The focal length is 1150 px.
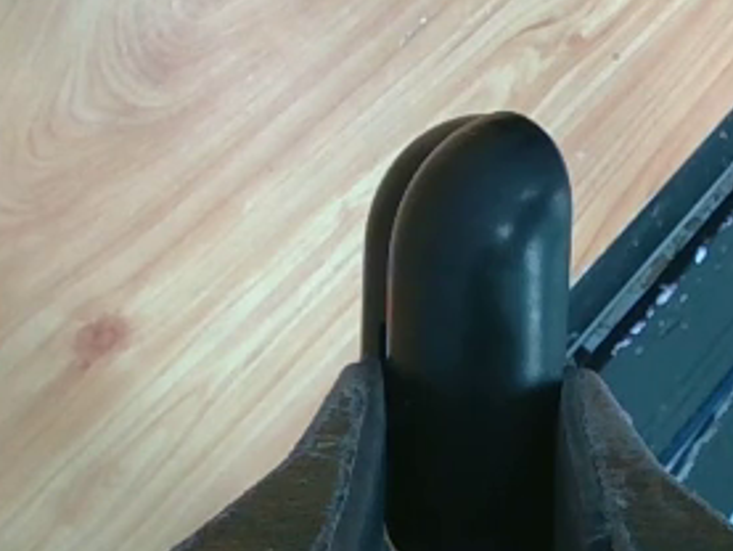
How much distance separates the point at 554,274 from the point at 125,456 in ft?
0.763

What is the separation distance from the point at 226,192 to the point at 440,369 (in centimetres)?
21.3

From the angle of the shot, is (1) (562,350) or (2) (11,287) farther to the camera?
(2) (11,287)

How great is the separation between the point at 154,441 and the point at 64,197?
0.255ft

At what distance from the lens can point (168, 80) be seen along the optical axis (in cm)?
32.0

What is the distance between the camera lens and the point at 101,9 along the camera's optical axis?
0.306m

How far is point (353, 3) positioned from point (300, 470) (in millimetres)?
254

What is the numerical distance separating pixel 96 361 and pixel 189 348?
0.090 ft

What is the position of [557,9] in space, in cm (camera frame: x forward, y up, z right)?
(38.3, 9.1, 6.5)

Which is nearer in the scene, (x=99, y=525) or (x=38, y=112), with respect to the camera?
(x=38, y=112)

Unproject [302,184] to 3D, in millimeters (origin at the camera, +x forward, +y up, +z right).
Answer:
(350, 28, -18)

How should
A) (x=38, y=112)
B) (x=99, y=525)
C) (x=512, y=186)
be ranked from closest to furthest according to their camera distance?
1. (x=512, y=186)
2. (x=38, y=112)
3. (x=99, y=525)

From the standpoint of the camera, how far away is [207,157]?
13.04 inches

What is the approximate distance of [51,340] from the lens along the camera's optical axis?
1.053ft

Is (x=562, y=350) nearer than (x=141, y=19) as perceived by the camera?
Yes

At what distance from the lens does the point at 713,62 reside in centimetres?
42.9

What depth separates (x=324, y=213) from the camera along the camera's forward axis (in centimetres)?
35.6

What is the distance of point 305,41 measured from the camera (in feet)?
1.110

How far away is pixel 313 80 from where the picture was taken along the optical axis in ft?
1.124

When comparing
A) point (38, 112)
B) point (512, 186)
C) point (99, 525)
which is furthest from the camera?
point (99, 525)

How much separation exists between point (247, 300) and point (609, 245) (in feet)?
0.490

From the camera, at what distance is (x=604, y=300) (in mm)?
433

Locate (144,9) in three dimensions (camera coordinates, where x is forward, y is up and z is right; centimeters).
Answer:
(31.2, 7.1, -5.8)
